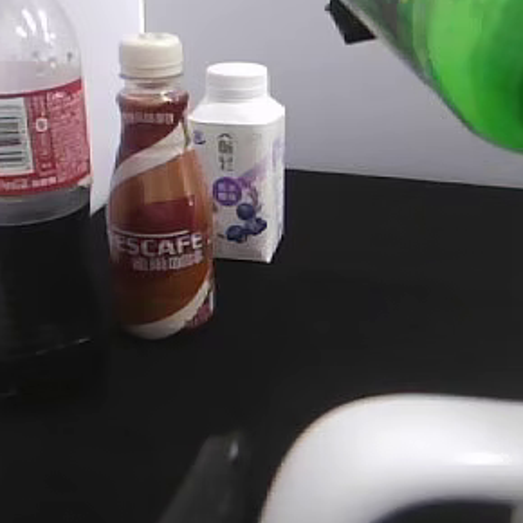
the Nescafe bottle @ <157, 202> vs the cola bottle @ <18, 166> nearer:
The cola bottle.
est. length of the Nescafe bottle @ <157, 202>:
15 centimeters.
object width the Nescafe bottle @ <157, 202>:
5 centimeters.
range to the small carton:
51 centimeters.
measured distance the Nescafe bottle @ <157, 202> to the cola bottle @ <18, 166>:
9 centimeters.
